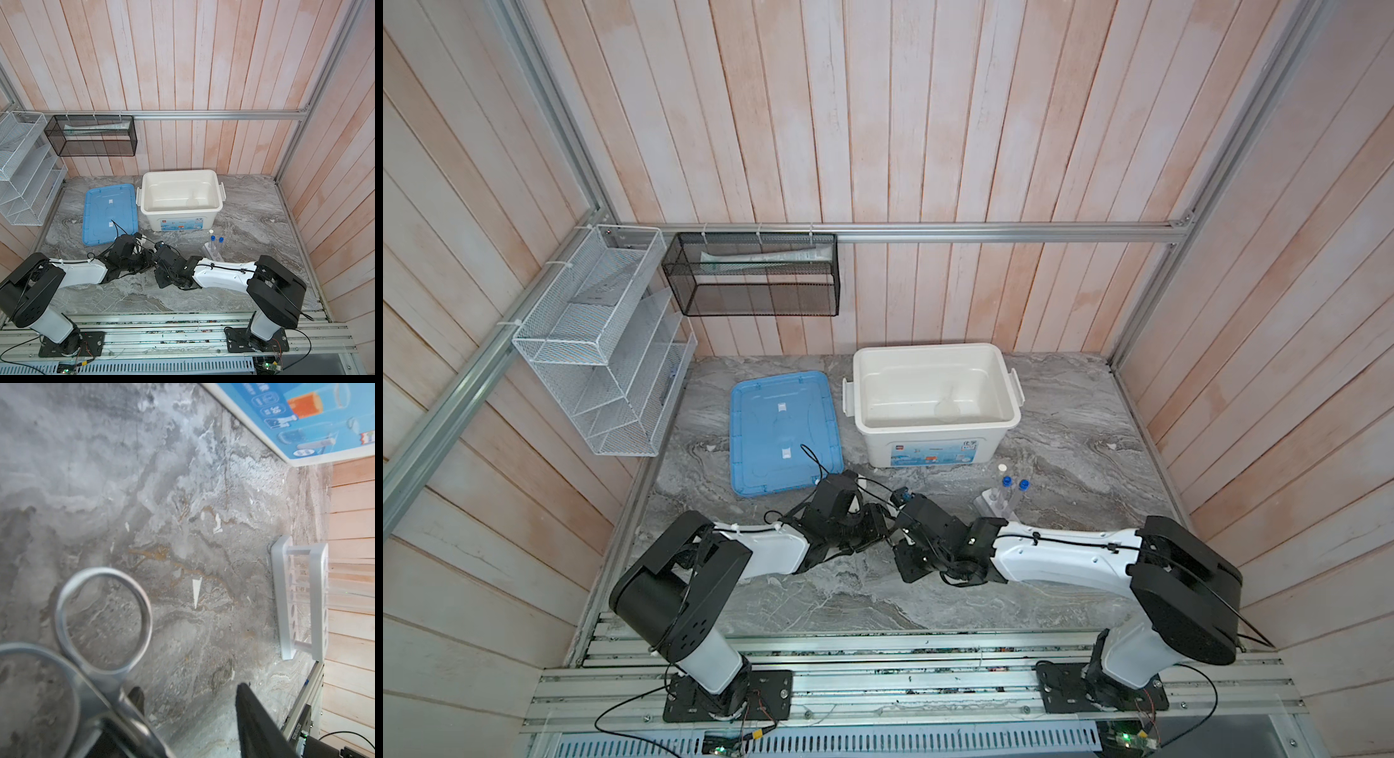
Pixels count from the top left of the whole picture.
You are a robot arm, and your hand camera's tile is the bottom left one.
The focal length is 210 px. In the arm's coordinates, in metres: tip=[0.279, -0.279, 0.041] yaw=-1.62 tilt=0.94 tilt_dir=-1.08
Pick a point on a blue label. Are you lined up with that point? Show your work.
Blue label: pixel (327, 419)
Where the gripper would land if it went straight down: (147, 676)
Gap right in the image ≈ 0.094 m
Gap up in the image ≈ 0.144 m
Image right, in the arm's axes = (cos(yaw), sin(yaw)) = (cos(-1.62), sin(-1.62)) = (-0.049, -0.999)
Image up, in the arm's axes = (-sin(yaw), cos(yaw)) = (0.999, -0.049)
Move = gap right · image right + gap up · image up = 0.094 · (-0.049, -0.999) + 0.144 · (0.999, -0.049) = (0.139, -0.101) m
Goal = tip + move = (0.279, -0.279) + (0.139, -0.101) = (0.418, -0.380) m
Length of the move = √(0.139² + (-0.101)²) = 0.172 m
Lined up (within 0.02 m)? 0.172 ≥ 0.02, so no
